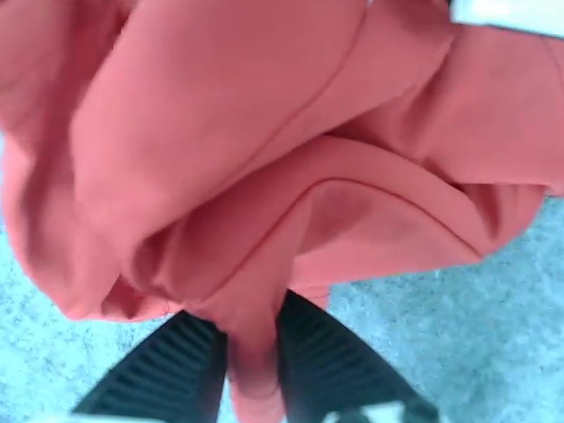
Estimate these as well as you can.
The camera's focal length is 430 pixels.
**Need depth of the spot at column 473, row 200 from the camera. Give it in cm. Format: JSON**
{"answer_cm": 14}

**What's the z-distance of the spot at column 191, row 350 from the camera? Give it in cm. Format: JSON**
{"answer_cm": 10}

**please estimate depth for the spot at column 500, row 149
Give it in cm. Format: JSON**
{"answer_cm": 13}

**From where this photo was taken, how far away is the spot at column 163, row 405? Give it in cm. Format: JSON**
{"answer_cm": 8}

